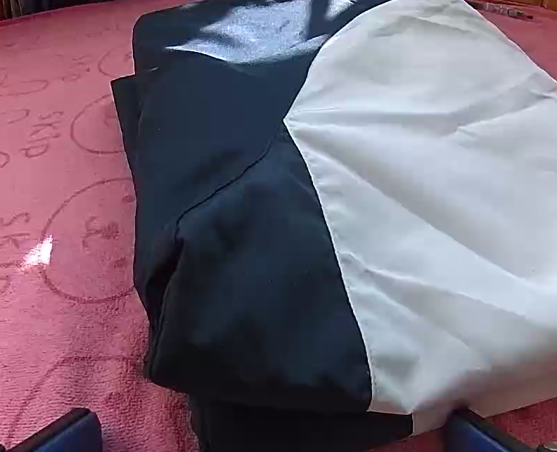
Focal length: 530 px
Q1. depth from camera for pixel x=212, y=115
(Unit: inches)
A1. Somewhere near 7.0 inches.

Q2. Along the viewing direction, how far away is pixel x=211, y=185? (Unit: inches)
A2. Around 5.7 inches.

Q3. For this image, is the camera closer to pixel x=3, y=135 or not, when compared with pixel x=293, y=285? Answer yes or no.
A3. no

Q4. Which is nearer to us in this shot, pixel x=445, y=411 or pixel x=487, y=196?
A4. Pixel x=445, y=411 is nearer the lens.

Q5. Depth reading at pixel x=93, y=344? (Unit: inches)
A5. 6.6 inches.

